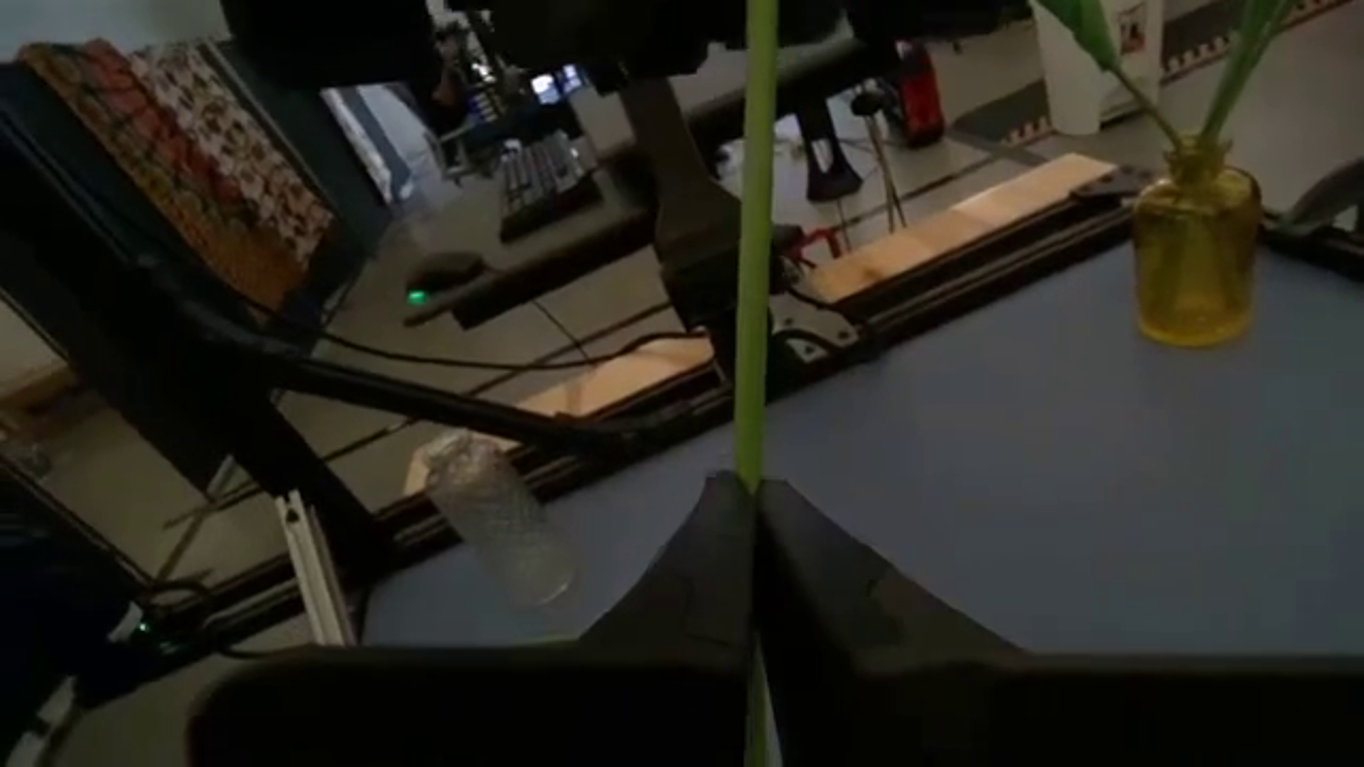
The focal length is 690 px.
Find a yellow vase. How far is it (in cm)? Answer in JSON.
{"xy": [1196, 214], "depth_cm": 40.5}
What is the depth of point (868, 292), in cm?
61.4
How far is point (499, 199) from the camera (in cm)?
109.9
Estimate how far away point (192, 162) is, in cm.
355.3
